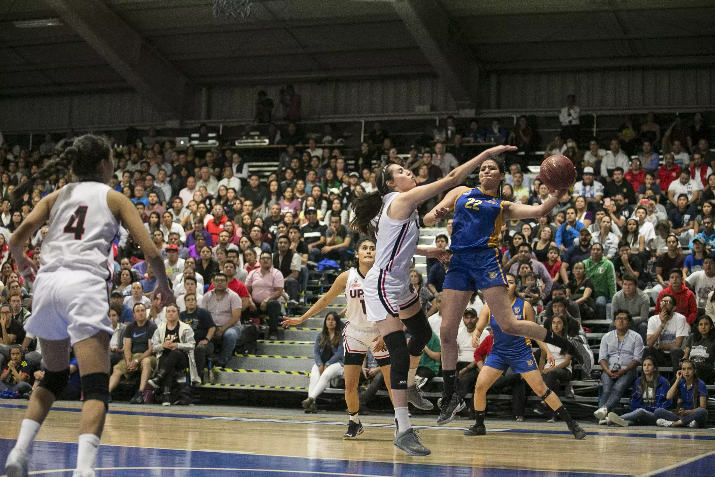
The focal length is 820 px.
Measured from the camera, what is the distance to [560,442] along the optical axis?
6.98 m

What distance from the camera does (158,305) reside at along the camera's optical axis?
18.5 ft

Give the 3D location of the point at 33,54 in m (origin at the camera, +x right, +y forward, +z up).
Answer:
(-8.96, 22.73, 5.09)

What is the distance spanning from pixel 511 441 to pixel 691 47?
49.9 feet

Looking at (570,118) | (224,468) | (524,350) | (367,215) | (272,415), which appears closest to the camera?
(224,468)

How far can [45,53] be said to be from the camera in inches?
890

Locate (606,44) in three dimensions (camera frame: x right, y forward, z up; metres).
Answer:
(5.87, 19.33, 4.55)

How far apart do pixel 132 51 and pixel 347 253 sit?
976cm

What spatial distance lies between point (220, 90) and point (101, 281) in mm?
20723

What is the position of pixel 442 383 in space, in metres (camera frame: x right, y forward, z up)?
(1.15, 11.13, -1.96)

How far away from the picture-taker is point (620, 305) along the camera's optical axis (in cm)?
1127

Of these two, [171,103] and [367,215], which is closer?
[367,215]

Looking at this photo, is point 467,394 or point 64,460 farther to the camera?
point 467,394

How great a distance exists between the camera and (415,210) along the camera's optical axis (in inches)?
226

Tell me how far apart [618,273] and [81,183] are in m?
9.83

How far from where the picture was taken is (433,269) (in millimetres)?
12148

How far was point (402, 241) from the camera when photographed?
5770mm

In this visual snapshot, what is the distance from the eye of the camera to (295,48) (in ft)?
68.8

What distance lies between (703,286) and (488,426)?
4.47 metres

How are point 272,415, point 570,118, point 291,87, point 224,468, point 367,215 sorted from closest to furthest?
point 224,468 < point 367,215 < point 272,415 < point 570,118 < point 291,87

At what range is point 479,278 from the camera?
6027mm

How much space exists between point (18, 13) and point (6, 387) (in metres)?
11.6
